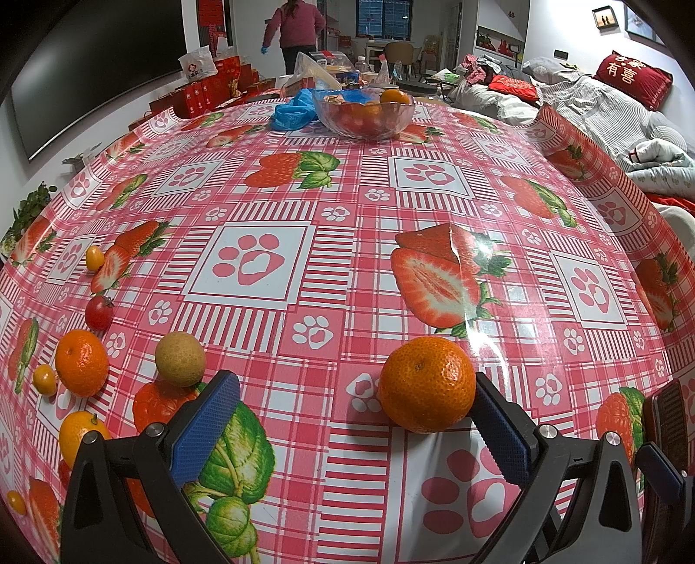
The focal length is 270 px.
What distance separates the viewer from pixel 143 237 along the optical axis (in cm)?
15.8

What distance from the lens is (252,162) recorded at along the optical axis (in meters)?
0.218

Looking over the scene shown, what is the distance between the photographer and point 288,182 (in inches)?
7.53

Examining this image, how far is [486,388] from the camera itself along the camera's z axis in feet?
0.260

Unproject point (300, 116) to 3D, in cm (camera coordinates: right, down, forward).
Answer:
(-5.7, -20.4, 26.7)

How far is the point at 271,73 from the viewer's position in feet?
7.805

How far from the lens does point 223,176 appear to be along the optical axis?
0.669 feet

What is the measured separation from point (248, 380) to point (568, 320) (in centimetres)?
16.8

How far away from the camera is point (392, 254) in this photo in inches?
5.60

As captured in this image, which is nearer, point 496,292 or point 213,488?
point 213,488

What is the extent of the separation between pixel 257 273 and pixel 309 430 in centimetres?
8.3

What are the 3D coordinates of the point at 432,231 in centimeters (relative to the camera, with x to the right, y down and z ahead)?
(5.1, -3.4, 15.5)

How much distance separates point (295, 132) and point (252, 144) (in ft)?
0.169

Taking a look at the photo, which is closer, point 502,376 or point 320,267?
point 502,376

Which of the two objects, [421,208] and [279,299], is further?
[421,208]

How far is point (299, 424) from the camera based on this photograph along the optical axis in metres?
0.089

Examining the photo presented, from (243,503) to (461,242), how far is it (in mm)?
170
